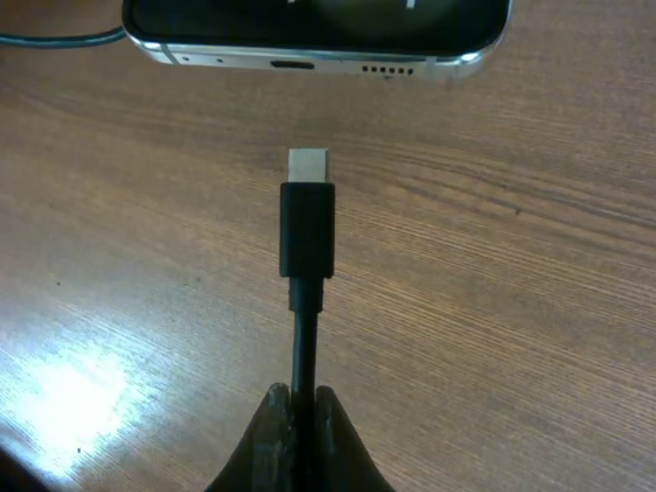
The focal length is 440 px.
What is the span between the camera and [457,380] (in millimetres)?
270

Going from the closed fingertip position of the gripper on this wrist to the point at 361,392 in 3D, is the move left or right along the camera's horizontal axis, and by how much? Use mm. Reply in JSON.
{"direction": "right", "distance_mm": 26}

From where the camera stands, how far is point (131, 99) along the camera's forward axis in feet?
1.395

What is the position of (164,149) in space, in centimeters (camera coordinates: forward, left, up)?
(39.4, 14.8, 8.7)

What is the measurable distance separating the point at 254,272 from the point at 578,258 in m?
0.213

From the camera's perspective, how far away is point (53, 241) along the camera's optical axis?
0.412m

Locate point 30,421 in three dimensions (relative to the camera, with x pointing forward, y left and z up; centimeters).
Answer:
(37.0, 25.7, -15.2)

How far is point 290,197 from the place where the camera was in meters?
0.088

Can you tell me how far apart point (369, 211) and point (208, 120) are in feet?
0.571

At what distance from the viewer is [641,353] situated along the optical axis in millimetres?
244

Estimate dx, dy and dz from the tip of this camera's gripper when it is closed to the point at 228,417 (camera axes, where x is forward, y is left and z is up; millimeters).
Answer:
(216, 66, -87)

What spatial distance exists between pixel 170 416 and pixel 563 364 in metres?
0.268

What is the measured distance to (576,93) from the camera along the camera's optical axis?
28.9 centimetres

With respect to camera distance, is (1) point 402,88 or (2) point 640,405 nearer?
(2) point 640,405

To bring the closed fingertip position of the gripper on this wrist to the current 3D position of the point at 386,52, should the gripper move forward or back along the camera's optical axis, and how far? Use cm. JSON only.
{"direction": "back", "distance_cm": 2.2}

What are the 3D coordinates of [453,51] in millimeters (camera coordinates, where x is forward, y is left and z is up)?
(71, -20, 31)

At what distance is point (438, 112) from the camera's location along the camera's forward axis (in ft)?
1.038

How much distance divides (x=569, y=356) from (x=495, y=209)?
96 millimetres

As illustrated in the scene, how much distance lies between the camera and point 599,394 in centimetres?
24.6

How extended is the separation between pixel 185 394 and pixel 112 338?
0.287ft

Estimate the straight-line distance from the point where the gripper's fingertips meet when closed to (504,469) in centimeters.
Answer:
20.8

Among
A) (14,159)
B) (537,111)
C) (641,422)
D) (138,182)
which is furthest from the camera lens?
(14,159)

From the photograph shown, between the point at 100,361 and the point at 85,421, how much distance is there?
1.91 inches

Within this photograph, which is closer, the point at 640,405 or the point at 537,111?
the point at 640,405

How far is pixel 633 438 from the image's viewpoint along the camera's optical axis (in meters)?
0.236

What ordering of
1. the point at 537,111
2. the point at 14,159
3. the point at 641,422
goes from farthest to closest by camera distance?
the point at 14,159, the point at 537,111, the point at 641,422

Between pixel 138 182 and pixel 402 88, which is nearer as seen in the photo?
pixel 402 88
